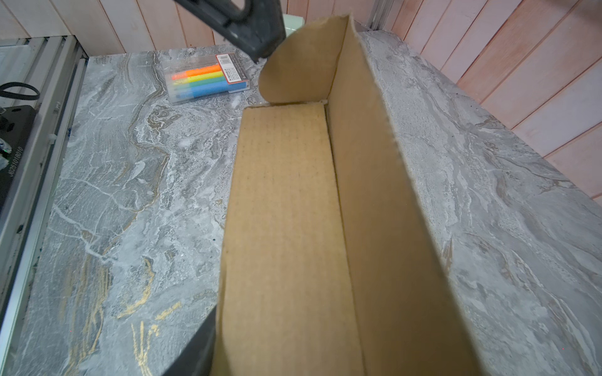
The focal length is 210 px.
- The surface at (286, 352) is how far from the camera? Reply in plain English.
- About 6.2 cm from the camera.
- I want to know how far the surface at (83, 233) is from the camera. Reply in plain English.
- About 22.9 cm from the camera.
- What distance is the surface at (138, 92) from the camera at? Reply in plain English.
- It's about 35.7 cm away.
